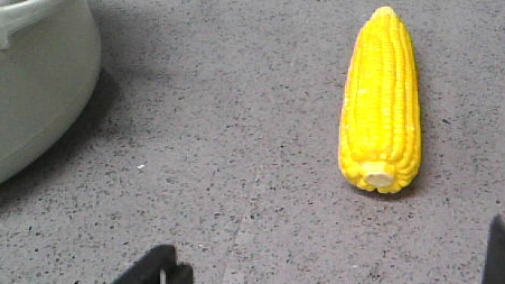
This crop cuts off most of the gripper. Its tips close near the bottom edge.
Operator: How close are the fingertips to the corn, distance-wise?
Robot: It measures 21.8 centimeters.
